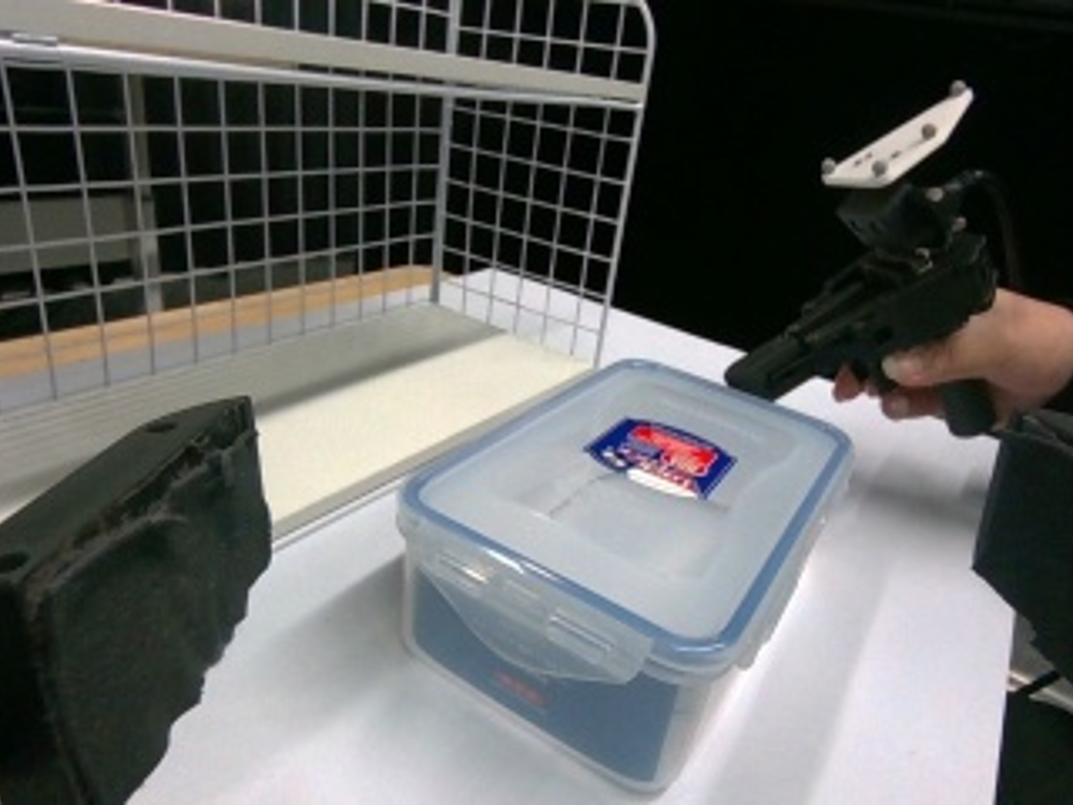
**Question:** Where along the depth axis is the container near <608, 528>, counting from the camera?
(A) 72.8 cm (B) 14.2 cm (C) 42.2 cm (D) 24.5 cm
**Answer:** D

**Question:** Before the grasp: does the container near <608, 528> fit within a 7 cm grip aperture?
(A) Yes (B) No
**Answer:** B

